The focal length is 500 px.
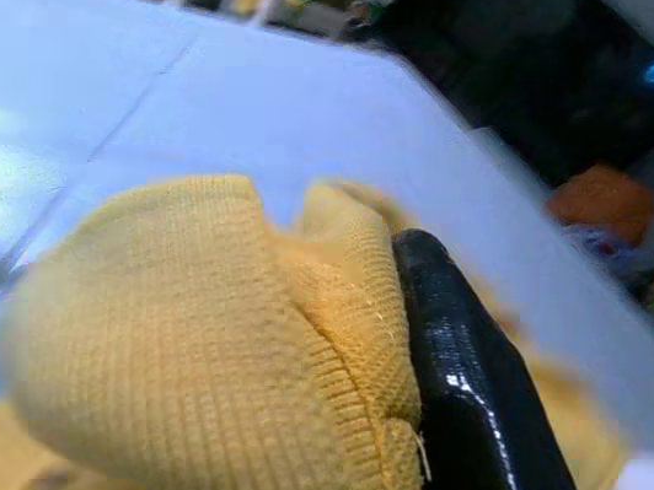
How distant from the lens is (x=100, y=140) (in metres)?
0.227

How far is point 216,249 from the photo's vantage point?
6.3 cm

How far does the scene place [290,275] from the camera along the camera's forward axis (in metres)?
0.063

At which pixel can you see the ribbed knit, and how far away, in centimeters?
(197,353), 5.7 centimeters

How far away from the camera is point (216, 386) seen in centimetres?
5.8

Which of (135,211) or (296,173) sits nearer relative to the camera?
(135,211)

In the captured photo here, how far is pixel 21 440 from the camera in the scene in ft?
0.337

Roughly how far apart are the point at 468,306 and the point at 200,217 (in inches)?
1.51

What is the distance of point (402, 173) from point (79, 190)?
262 millimetres

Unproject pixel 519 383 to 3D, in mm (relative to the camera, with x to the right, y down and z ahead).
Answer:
(24, 17, 61)

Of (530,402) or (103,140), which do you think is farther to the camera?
(103,140)

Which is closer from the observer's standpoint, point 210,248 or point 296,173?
point 210,248

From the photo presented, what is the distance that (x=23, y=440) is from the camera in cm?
10.3

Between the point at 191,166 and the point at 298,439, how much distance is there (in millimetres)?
214

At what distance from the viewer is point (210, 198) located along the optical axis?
71mm

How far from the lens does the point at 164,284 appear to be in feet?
0.201

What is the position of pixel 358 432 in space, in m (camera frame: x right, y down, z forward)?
(0.004, 0.022, 0.059)
